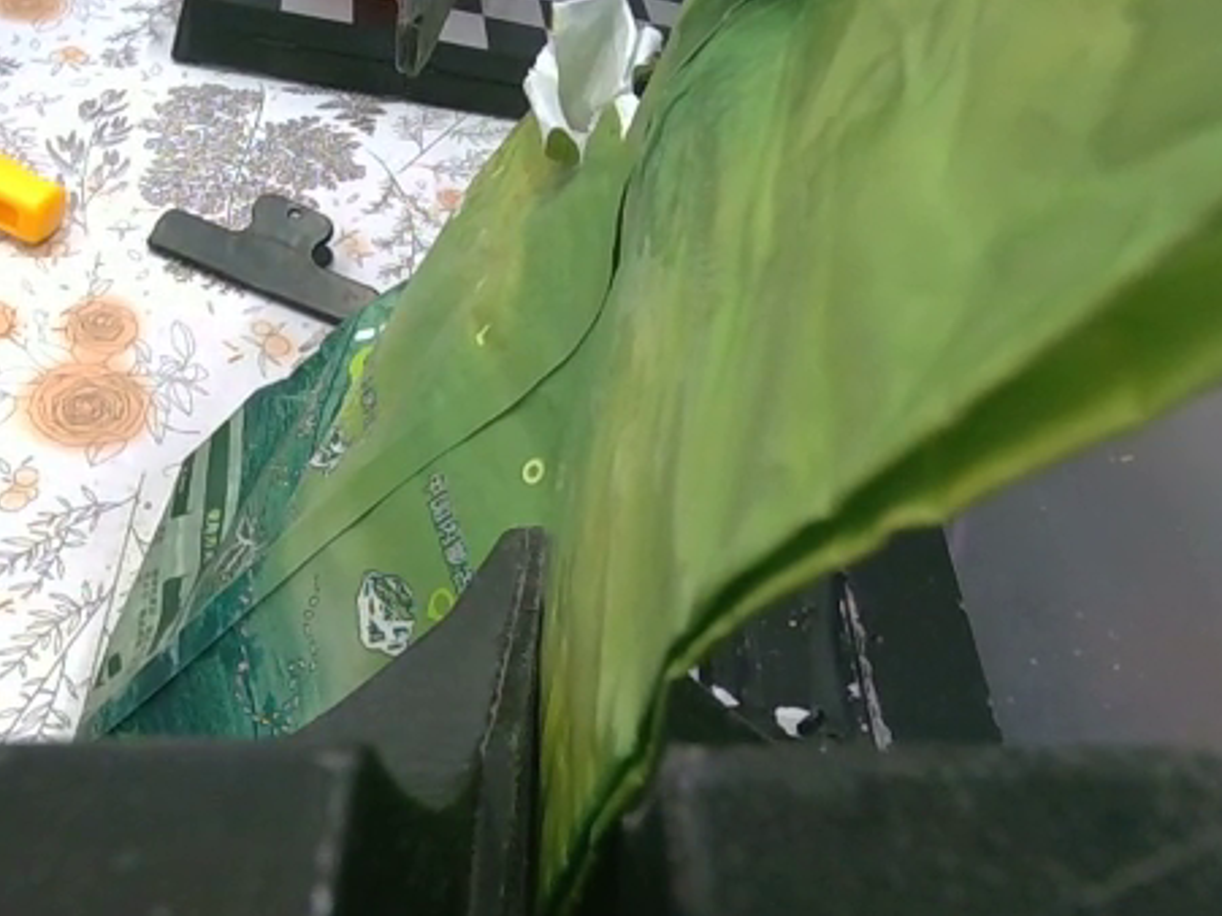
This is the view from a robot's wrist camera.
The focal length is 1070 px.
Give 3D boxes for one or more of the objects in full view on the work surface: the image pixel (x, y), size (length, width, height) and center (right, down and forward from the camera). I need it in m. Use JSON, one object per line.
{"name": "black clip", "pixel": [283, 253], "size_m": [0.095, 0.038, 0.018], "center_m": [-0.147, -0.089, 0.449]}

